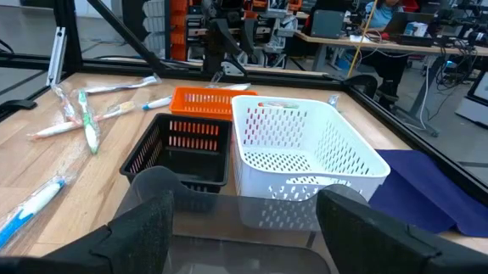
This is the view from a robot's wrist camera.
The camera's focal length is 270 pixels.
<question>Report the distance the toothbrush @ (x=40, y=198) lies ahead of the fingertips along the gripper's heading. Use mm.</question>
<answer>around 166 millimetres</answer>
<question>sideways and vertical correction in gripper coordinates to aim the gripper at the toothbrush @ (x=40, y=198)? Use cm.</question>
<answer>left by 20.6 centimetres, down by 9.6 centimetres</answer>
